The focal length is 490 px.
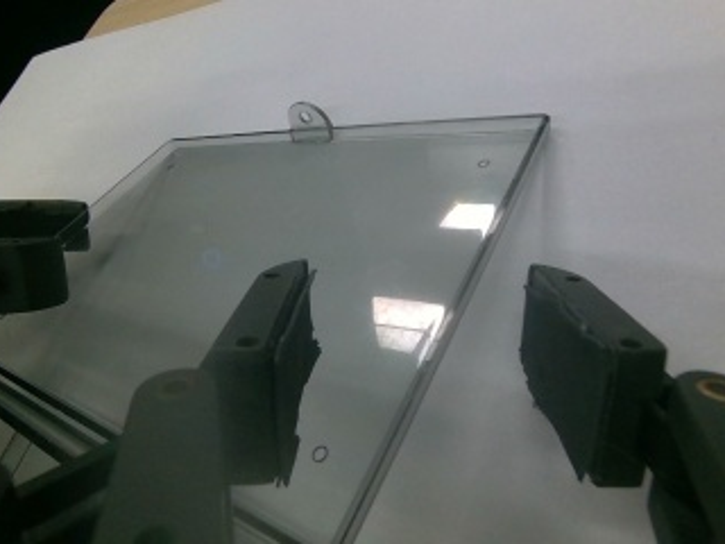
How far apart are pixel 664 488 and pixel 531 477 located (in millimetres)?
42

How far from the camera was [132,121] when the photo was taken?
0.287 m

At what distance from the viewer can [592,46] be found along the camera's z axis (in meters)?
0.146

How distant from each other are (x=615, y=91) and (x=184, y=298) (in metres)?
0.159

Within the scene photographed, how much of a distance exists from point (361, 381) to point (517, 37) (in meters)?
0.124

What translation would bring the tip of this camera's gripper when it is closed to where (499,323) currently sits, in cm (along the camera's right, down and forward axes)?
(2.2, 0.6, 0.9)

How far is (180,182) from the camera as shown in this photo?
22.8cm

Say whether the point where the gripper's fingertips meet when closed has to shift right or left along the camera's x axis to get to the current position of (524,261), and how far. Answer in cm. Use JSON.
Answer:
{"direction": "right", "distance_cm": 3.0}

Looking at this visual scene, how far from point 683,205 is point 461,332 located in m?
0.060

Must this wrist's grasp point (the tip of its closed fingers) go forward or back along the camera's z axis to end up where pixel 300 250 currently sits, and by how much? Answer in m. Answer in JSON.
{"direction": "forward", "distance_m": 0.056}

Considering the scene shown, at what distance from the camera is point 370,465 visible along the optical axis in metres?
0.120

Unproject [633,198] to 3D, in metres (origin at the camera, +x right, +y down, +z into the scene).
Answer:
(0.066, -0.018, 0.118)

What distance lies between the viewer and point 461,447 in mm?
112

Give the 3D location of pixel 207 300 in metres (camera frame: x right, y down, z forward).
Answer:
(-0.056, 0.010, 0.180)

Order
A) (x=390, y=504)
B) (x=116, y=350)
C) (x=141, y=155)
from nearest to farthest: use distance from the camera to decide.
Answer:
1. (x=390, y=504)
2. (x=116, y=350)
3. (x=141, y=155)

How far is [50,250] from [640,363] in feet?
0.551

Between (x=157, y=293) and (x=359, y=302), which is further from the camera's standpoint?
(x=157, y=293)

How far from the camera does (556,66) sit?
0.489 ft

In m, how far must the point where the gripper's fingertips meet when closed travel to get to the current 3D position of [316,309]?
0.049

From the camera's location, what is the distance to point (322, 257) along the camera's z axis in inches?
6.37

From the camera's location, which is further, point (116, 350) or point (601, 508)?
point (116, 350)

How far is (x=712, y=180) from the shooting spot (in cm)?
11.1

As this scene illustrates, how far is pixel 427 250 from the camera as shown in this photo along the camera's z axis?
0.142m

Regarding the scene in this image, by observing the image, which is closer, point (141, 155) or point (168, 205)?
point (168, 205)

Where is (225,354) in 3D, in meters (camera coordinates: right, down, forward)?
(-0.019, 0.011, 0.069)

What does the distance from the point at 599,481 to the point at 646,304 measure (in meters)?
0.050

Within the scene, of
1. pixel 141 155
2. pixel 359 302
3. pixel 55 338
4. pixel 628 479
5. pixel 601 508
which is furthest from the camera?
pixel 141 155
